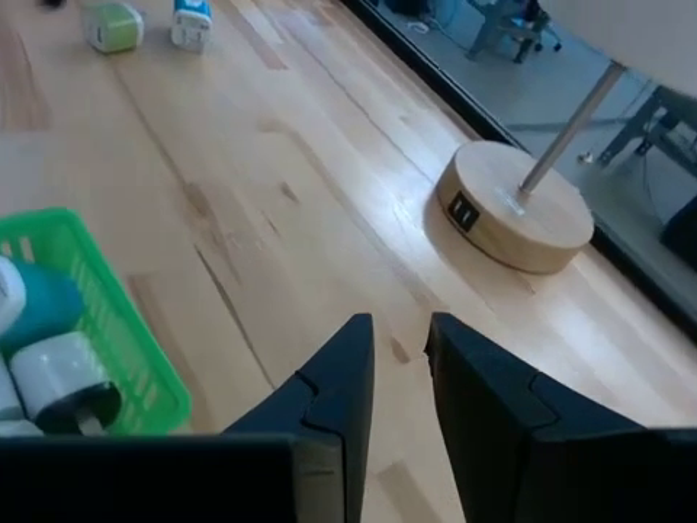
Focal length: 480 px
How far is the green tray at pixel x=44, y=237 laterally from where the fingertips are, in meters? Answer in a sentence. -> I need to move sideways to line up with the green tray at pixel x=44, y=237, and the move is 0.149 m left.
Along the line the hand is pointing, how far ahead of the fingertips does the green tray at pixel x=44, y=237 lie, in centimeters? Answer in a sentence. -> For the fingertips to be even with the green tray at pixel x=44, y=237, the arm must advance 9.5 cm.
